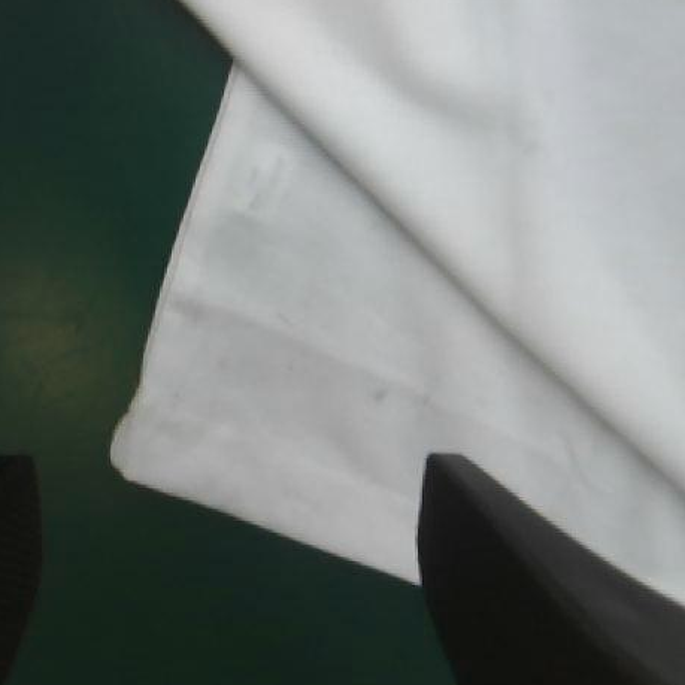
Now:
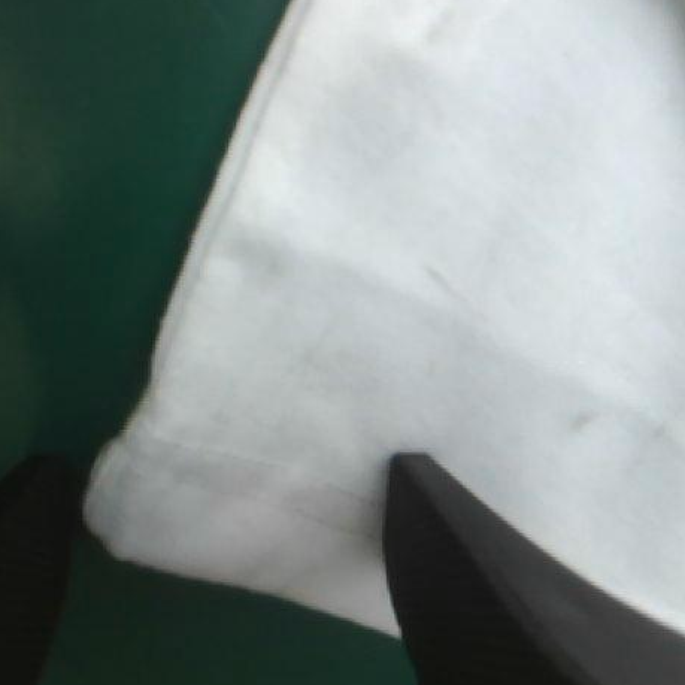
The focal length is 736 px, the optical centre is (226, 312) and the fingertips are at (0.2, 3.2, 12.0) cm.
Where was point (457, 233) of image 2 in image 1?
[288, 294]
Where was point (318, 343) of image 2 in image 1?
[226, 355]
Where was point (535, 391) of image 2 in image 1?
[347, 378]
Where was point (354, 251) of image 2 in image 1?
[237, 305]
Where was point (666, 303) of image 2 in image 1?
[407, 326]
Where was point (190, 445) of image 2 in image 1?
[162, 411]
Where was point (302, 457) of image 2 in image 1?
[225, 419]
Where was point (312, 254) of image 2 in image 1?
[216, 308]
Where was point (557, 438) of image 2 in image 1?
[368, 406]
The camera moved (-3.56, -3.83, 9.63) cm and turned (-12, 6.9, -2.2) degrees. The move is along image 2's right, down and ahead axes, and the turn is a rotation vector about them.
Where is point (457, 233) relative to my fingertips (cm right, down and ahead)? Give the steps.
Match in image 1: (288, 294)
Lens distortion: small
With the camera's turn undone = (288, 294) rotated by (12, -6.9, 2.2) degrees = (203, 138)
Parallax in x = 203 - 457 = -254 px
Pixels from centre = 203 - 226 = -23 px
Depth = (focal length × move right - pixels from centre × move ahead) / parallax = (736 × (-3.56) - (-23) × 9.63) / (-254) = (-2620.16 - (-221.49)) / (-254) = -2398.67 / (-254) = 9.4 cm
Right of the camera = (x - centre x) × depth / focal length = (457 - 226) × 9.4 / 736 = 3.0 cm
Down from the camera = (y - centre y) × depth / focal length = (233 - 312) × 9.4 / 736 = -1.0 cm
From the fingertips = (right, down, depth) - fingertips = (3.0, -1.0, 9.4) - (0.2, 3.2, 12.0) = (2.8, -4.2, -2.6) cm
Would closing now pinch that exact spot? no
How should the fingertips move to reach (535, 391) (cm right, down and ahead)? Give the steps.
Match in image 1: (347, 378)
Lens distortion: small
With the camera's turn undone = (347, 378) rotated by (12, -6.9, 2.2) degrees = (258, 226)
Parallax in x = 258 - 535 = -277 px
Pixels from centre = 258 - 226 = 32 px
Depth = (focal length × move right - pixels from centre × move ahead) / parallax = (736 × (-3.56) - 32 × 9.63) / (-277) = (-2620.16 - 308.16) / (-277) = -2928.32 / (-277) = 10.6 cm
Right of the camera = (x - centre x) × depth / focal length = (535 - 226) × 10.6 / 736 = 4.5 cm
Down from the camera = (y - centre y) × depth / focal length = (391 - 312) × 10.6 / 736 = 1.1 cm
From the fingertips = (right, down, depth) - fingertips = (4.5, 1.1, 10.6) - (0.2, 3.2, 12.0) = (4.3, -2.1, -1.4) cm
Would closing now pinch that exact spot? no
